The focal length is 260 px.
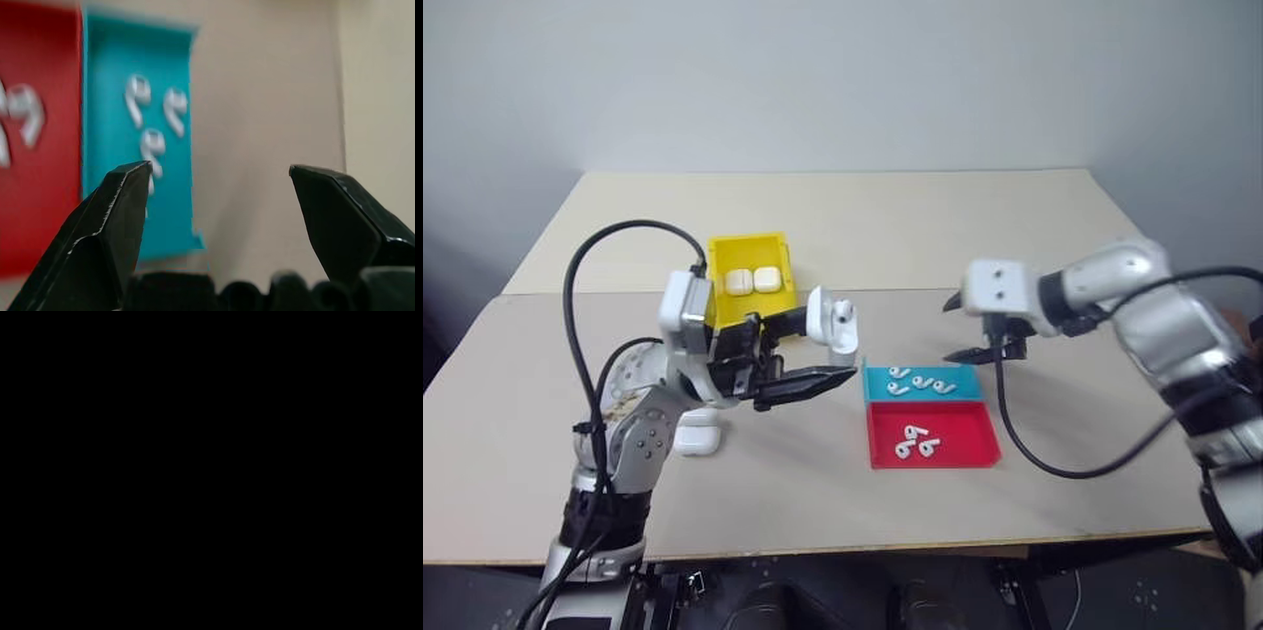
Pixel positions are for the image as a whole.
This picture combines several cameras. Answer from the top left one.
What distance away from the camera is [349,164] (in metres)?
0.271

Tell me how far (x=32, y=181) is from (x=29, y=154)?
18mm

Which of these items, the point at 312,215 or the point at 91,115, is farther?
the point at 91,115

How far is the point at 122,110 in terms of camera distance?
0.570 ft

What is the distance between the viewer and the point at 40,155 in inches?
6.59

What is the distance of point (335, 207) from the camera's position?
7.2cm

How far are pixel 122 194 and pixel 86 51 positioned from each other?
135 millimetres

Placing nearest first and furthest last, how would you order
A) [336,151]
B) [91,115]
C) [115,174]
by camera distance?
1. [115,174]
2. [91,115]
3. [336,151]

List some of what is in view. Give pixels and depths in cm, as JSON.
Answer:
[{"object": "teal tray", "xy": [111, 154], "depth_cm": 16.7}, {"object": "earbuds", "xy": [140, 89], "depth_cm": 17.9}]

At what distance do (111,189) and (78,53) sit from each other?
152 mm

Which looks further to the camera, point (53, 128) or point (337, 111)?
point (337, 111)

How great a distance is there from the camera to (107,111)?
0.169 m

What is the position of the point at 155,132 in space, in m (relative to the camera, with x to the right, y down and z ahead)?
(-0.035, -0.016, 0.183)

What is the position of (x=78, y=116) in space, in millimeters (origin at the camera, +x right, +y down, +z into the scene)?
(-89, -27, 179)

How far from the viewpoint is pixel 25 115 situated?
166mm

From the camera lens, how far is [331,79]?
0.282 meters

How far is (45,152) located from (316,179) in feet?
0.545

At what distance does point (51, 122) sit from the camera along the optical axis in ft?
0.564
